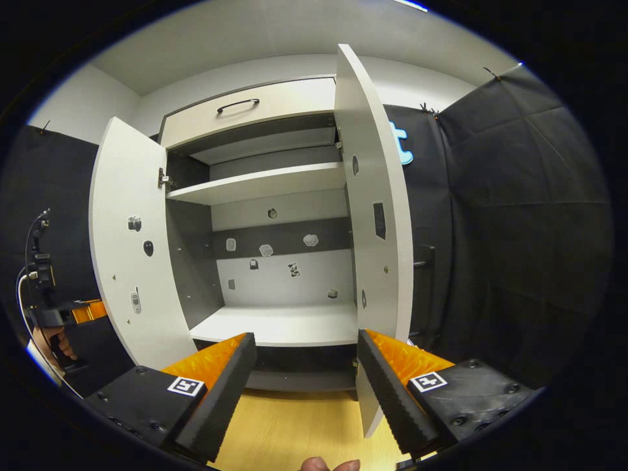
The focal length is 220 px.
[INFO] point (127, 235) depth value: 285 millimeters.
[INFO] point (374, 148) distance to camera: 192 millimeters.
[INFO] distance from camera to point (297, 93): 410 millimeters.
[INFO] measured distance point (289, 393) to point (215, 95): 1096 millimeters.
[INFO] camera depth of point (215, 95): 413 millimeters.
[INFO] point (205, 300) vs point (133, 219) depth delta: 295 millimeters.
